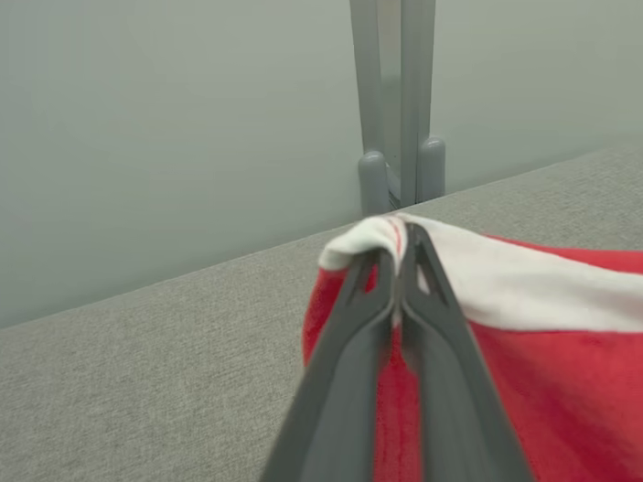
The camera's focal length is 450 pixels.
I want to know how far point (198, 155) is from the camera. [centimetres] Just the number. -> 51.6
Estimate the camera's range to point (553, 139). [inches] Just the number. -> 25.5
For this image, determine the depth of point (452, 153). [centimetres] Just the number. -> 61.9
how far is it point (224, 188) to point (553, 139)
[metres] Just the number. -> 0.495
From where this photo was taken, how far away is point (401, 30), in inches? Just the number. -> 19.2
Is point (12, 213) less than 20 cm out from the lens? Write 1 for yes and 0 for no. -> 0
